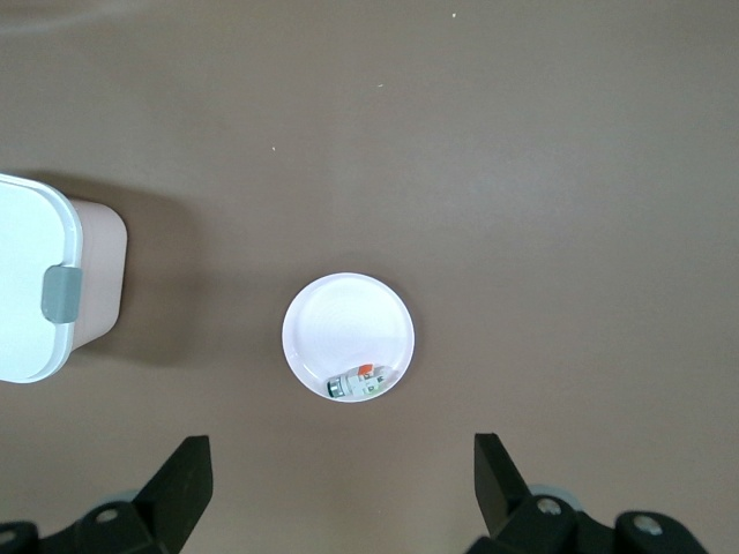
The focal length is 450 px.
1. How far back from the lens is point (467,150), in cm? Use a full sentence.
Relative to the camera, point (467,150) sits at a depth of 59.6 cm.
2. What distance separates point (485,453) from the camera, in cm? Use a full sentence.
The camera is separated from point (485,453) by 13.7 cm.
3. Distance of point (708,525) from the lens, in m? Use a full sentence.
The estimated depth of point (708,525) from the camera is 0.632 m.
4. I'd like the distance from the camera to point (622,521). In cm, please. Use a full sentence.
The z-distance from the camera to point (622,521) is 9.7 cm.
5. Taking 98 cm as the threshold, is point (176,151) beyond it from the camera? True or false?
false
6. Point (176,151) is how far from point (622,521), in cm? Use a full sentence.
A string stretched from point (622,521) to point (176,151) would measure 66.6 cm.
